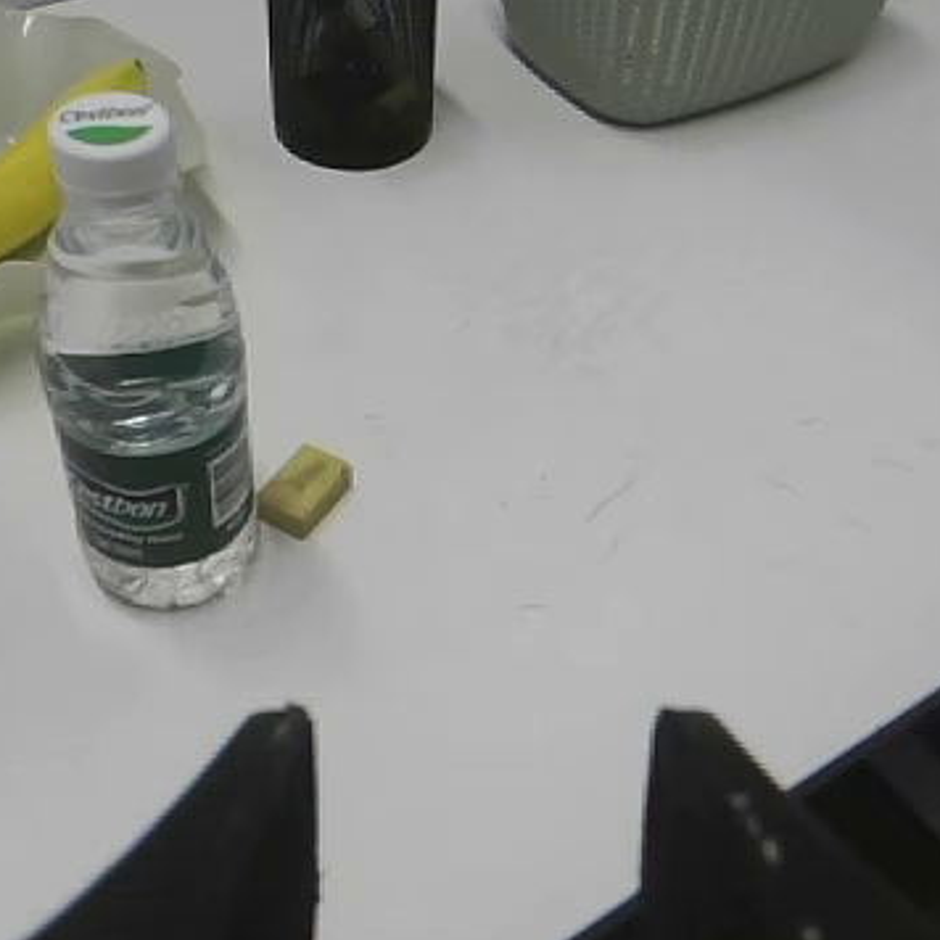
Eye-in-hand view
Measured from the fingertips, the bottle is 25.8 cm away.
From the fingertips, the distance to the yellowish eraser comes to 34.3 cm.
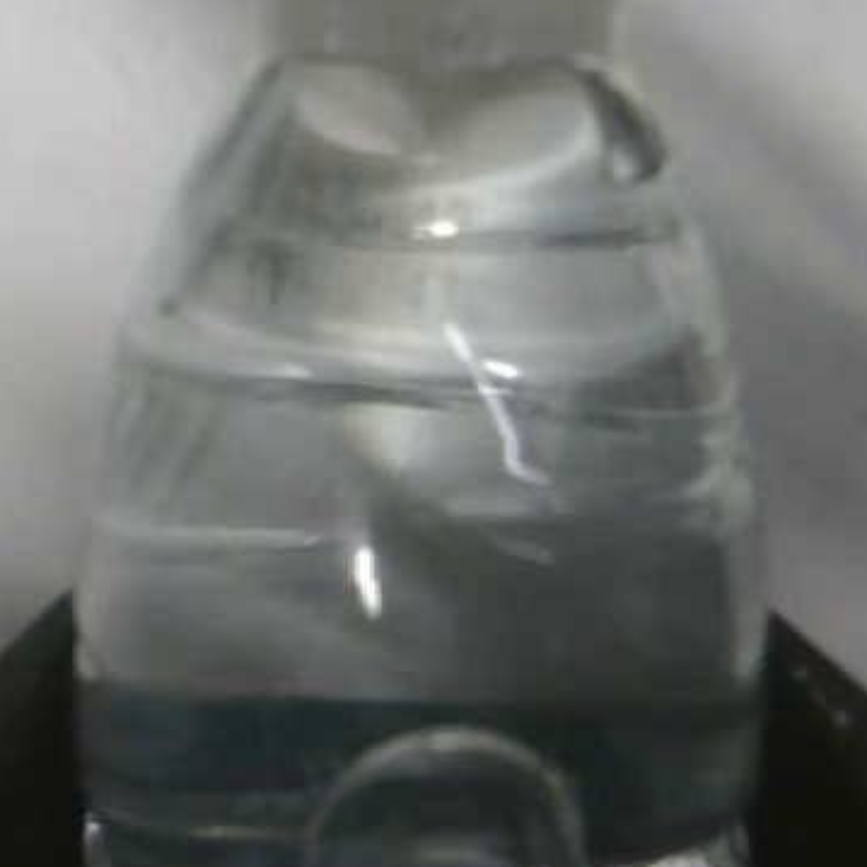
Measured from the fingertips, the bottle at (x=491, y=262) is 4.5 cm away.
